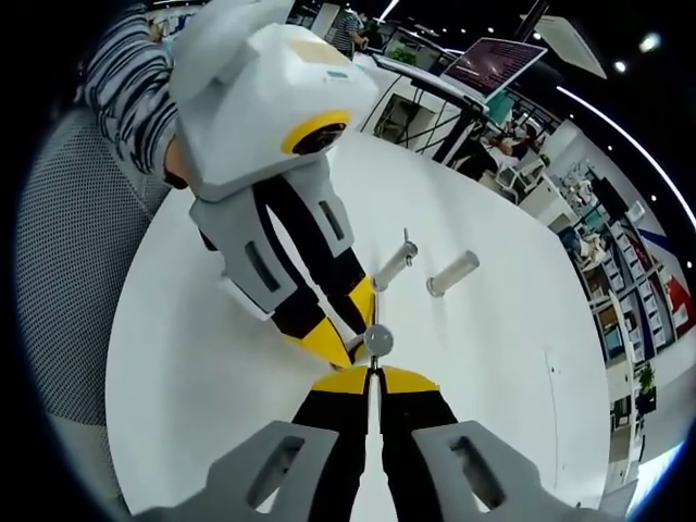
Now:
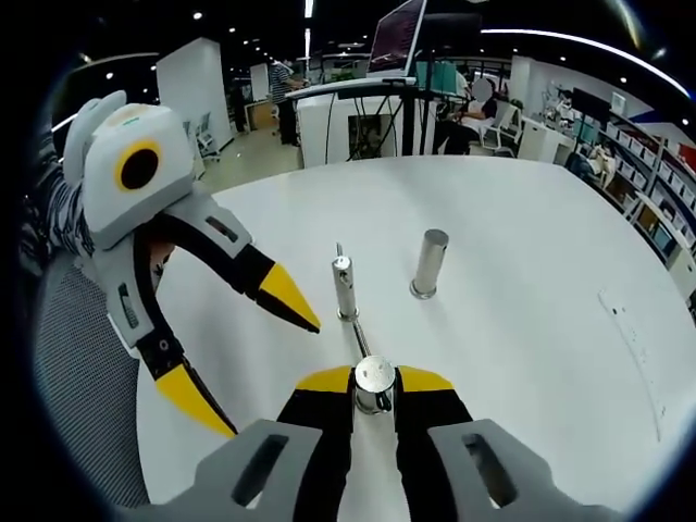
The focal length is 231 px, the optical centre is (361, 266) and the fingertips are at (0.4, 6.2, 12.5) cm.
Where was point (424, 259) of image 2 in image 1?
[453, 268]
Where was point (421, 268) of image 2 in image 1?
[445, 272]
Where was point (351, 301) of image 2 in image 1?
[392, 277]
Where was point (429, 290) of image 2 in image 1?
[440, 291]
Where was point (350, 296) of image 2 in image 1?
[396, 273]
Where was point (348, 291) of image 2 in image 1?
[398, 270]
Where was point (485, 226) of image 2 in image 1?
[487, 259]
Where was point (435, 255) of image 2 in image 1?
[464, 269]
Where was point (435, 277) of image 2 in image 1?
[451, 284]
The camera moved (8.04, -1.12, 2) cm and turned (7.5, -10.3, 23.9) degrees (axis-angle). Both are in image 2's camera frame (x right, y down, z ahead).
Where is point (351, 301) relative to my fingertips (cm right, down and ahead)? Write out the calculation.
Match in image 1: (392, 277)
Lens distortion: small
With the camera's turn undone = (392, 277) rotated by (-7.5, 10.3, -23.9) degrees = (444, 285)
Disparity in x = 444 - 351 = 93 px
Pixels from centre = 444 - 361 = 83 px
Depth = (focal length × move right - pixels from centre × move ahead) / disparity = (231 × 8.04 - 83 × 2) / 93 = (1857.24 - 166) / 93 = 1691.24 / 93 = 18.2 cm
Right of the camera = (x - centre x) × depth / focal length = (351 - 361) × 18.2 / 231 = -0.8 cm
Down from the camera = (y - centre y) × depth / focal length = (301 - 266) × 18.2 / 231 = 2.8 cm
Offset = (right, down, depth) - fingertips = (-0.8, 2.8, 18.2) - (0.4, 6.2, 12.5) = (-1.2, -3.4, 5.7) cm
Between the fingers? no
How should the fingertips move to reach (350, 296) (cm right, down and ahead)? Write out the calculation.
Match in image 1: (396, 273)
Lens distortion: small
With the camera's turn undone = (396, 273) rotated by (-7.5, 10.3, -23.9) degrees = (446, 279)
Disparity in x = 446 - 350 = 96 px
Pixels from centre = 446 - 361 = 85 px
Depth = (focal length × move right - pixels from centre × move ahead) / disparity = (231 × 8.04 - 85 × 2) / 96 = (1857.24 - 170) / 96 = 1687.24 / 96 = 17.6 cm
Right of the camera = (x - centre x) × depth / focal length = (350 - 361) × 17.6 / 231 = -0.8 cm
Down from the camera = (y - centre y) × depth / focal length = (296 - 266) × 17.6 / 231 = 2.3 cm
Offset = (right, down, depth) - fingertips = (-0.8, 2.3, 17.6) - (0.4, 6.2, 12.5) = (-1.2, -3.9, 5.1) cm
Between the fingers? no
